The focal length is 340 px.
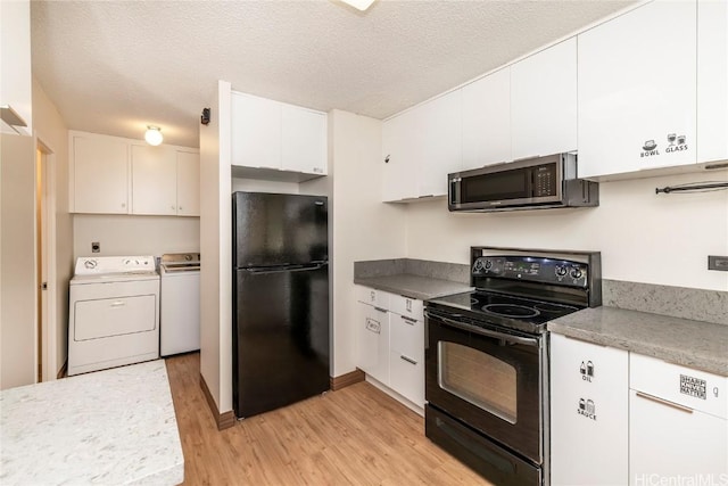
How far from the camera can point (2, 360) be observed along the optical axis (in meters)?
1.94

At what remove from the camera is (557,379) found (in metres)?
1.55

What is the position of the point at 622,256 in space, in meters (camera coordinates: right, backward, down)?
(1.40, -1.83, 0.07)

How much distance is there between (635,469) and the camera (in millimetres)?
1323

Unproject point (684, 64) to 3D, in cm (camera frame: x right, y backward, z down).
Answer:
(133, -140, -74)

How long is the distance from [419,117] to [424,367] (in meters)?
1.85

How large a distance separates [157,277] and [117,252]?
711 millimetres

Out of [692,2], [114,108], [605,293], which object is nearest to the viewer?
[692,2]

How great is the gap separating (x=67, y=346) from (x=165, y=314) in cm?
86

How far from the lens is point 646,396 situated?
1294mm

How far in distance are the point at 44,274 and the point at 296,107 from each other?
2493 millimetres

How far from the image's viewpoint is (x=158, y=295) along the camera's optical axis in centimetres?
346

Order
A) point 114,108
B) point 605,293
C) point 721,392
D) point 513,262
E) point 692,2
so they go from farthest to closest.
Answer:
point 114,108, point 513,262, point 605,293, point 692,2, point 721,392

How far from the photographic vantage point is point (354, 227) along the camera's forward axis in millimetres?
2896

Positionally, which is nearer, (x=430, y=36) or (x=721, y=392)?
(x=721, y=392)

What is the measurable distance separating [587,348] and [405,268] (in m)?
1.86

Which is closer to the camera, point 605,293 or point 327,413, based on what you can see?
point 605,293

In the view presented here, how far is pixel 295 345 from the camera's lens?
2.57 metres

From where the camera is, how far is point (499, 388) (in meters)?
1.71

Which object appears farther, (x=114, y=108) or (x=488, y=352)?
(x=114, y=108)

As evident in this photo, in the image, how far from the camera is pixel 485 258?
2453 mm

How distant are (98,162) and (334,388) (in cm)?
324

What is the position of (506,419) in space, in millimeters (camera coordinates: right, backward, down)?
(709, -1675, 876)
